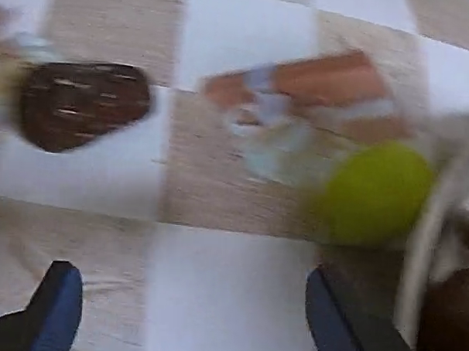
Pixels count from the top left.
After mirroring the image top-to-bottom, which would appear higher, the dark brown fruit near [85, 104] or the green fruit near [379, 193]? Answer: the green fruit
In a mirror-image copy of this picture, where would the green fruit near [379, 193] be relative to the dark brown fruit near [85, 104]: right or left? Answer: left
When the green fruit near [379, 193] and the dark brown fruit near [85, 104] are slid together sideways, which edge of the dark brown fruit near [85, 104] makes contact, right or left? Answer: right
